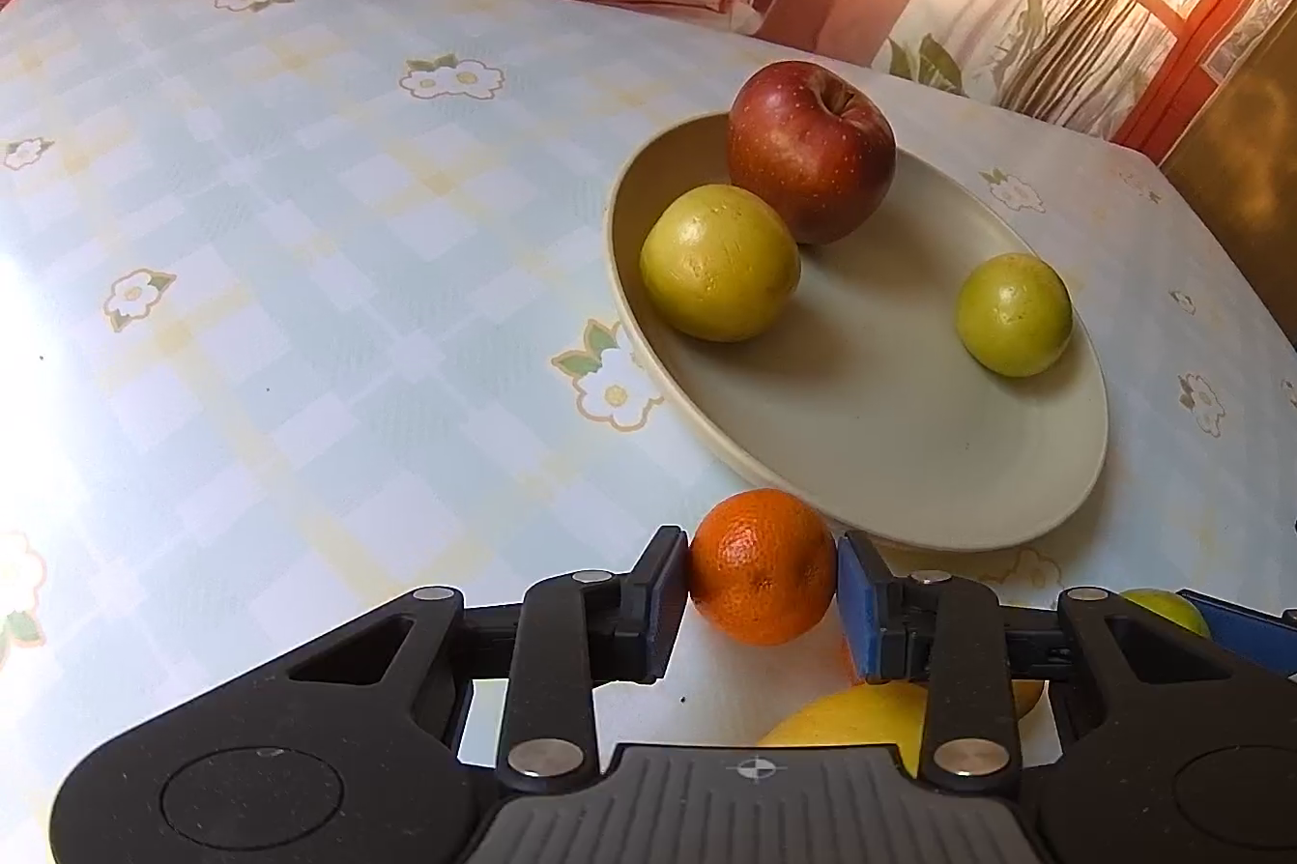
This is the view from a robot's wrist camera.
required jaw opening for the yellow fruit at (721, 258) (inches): 1.7
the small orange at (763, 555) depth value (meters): 0.142
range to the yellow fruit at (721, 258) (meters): 0.200
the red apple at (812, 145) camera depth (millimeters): 234
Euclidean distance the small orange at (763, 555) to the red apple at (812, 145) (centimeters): 14.7
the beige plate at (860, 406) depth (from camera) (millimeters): 237
